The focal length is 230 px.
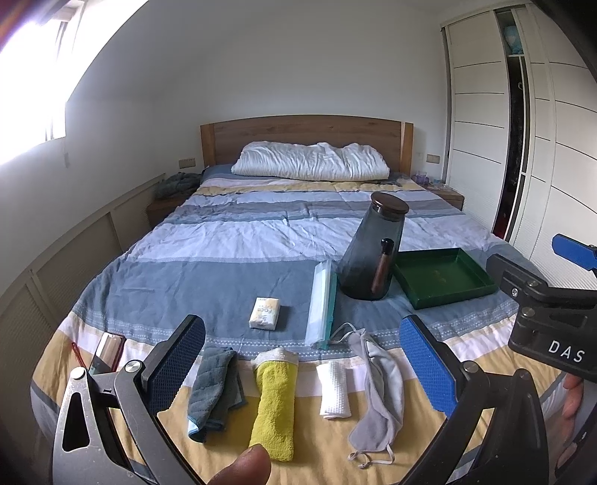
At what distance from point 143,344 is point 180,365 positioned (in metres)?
0.421

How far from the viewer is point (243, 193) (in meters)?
1.313

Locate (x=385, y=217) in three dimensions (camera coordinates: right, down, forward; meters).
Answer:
(0.174, -0.069, 0.439)

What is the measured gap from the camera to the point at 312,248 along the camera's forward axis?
0.722 metres

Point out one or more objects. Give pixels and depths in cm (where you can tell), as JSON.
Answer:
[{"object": "small tissue pack", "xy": [264, 312], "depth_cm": 44.7}, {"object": "long clear-and-teal packet", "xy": [320, 303]}, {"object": "blue-grey cloth", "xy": [215, 387], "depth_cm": 28.2}, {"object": "grey drawstring pouch", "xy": [380, 387], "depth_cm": 29.4}, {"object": "small white folded cloth", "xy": [332, 389], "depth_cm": 30.7}, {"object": "phone", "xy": [106, 352]}]

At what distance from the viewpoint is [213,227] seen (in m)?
0.880

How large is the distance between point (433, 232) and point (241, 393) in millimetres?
870

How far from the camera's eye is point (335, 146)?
1.732m

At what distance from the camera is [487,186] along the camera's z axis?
1371 mm

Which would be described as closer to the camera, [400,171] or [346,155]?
[346,155]

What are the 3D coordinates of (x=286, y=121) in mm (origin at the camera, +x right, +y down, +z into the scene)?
(-99, -1027, 1624)

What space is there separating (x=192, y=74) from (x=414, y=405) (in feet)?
7.656

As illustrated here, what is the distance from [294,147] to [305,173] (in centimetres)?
24.2

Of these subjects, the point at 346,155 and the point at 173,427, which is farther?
the point at 346,155

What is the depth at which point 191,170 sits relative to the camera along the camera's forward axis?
5.951 ft

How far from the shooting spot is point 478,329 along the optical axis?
389 millimetres

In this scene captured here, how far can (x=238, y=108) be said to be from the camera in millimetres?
1580

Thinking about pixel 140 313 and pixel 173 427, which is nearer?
pixel 173 427
